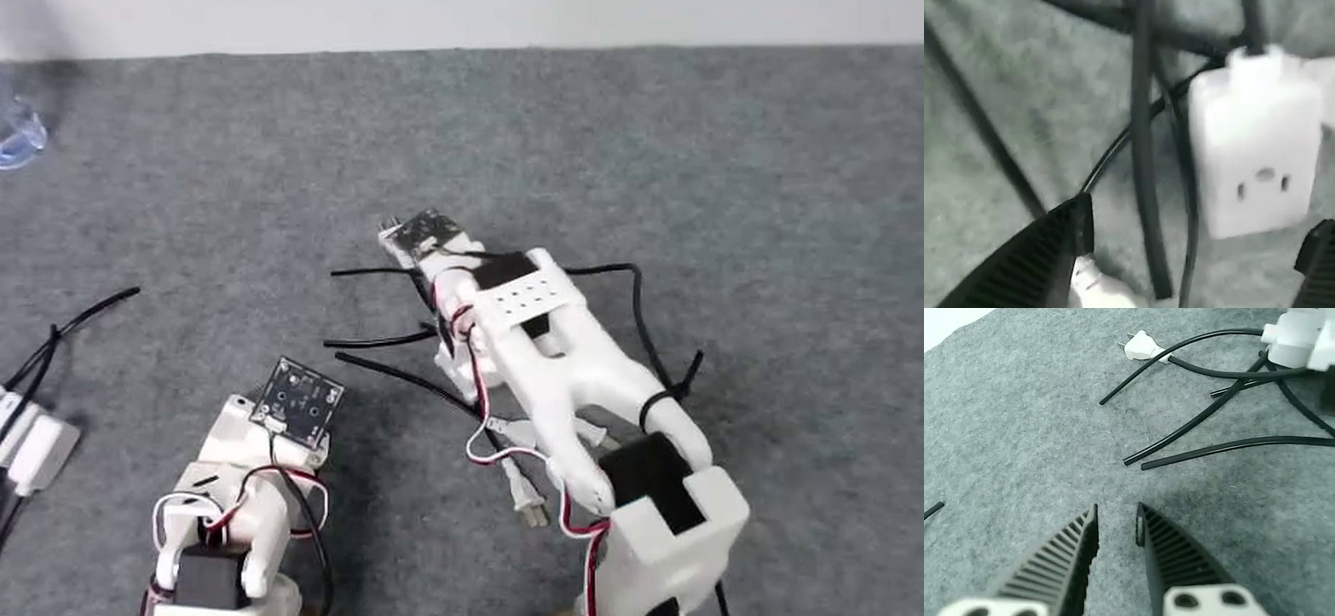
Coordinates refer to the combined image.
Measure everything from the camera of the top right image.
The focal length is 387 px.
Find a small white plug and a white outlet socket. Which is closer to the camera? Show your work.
Small white plug: pixel (1109, 305), depth ~ 14.7 cm
White outlet socket: pixel (1255, 145), depth ~ 11.0 cm
Depths: 11.0 < 14.7
Closer to the camera: white outlet socket
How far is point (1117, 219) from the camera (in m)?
0.140
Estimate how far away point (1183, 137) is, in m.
0.127
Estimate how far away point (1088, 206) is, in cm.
12.3
